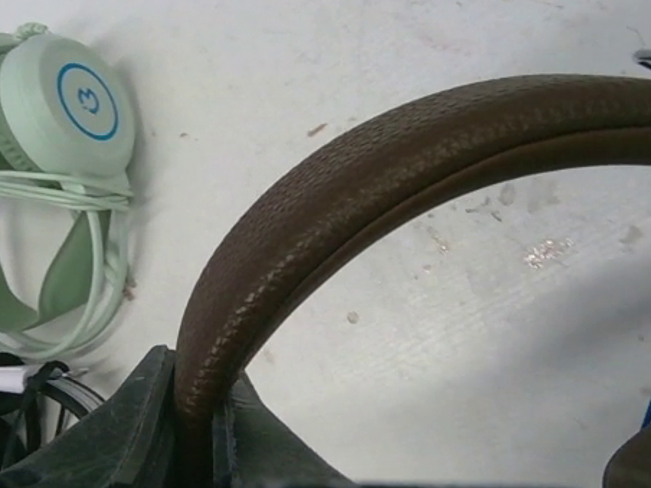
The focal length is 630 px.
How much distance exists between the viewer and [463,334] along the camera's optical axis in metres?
0.325

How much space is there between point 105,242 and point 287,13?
0.183 metres

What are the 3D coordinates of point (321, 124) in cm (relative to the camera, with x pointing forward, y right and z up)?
(36.9, -0.4, 6.8)

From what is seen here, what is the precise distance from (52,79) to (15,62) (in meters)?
0.023

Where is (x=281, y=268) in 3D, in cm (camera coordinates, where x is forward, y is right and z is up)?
(9.5, -0.7, -0.4)

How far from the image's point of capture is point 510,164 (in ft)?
0.328

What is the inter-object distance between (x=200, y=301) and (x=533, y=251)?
242mm

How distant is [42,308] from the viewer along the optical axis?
39.7 cm

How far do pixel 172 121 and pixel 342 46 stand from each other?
0.125m

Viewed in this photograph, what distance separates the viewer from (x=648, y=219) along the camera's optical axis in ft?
0.979

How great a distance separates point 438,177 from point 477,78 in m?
0.257

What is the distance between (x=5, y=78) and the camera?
0.347 meters

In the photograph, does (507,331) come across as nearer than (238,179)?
Yes

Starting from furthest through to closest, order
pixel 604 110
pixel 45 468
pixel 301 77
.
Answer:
pixel 301 77, pixel 604 110, pixel 45 468

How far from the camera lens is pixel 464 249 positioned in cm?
32.9

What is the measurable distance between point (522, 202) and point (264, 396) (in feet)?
0.578

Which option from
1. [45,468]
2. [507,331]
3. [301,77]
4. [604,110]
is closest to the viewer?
[45,468]

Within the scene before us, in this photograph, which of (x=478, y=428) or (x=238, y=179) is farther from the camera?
(x=238, y=179)

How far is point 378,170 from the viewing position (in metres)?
0.096

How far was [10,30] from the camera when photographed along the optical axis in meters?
0.498

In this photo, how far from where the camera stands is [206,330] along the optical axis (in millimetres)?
97

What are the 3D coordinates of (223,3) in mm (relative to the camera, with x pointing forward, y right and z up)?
(408, -67, 155)
